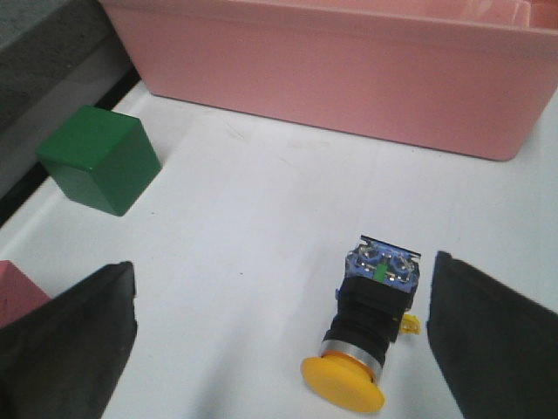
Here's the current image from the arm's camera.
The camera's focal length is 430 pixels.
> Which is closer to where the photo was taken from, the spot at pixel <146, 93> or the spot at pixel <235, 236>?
The closer one is the spot at pixel <235, 236>.
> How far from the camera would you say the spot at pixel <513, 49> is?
Its depth is about 8.5 inches.
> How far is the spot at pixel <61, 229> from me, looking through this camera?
11.3 inches, roughly.
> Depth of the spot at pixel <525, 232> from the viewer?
Its depth is about 9.9 inches.
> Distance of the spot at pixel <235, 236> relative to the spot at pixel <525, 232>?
Straight line: 6.8 inches.
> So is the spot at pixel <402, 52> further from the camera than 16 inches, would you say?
no
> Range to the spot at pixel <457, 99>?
About 10.0 inches.
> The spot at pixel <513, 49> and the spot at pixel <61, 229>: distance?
11.3 inches
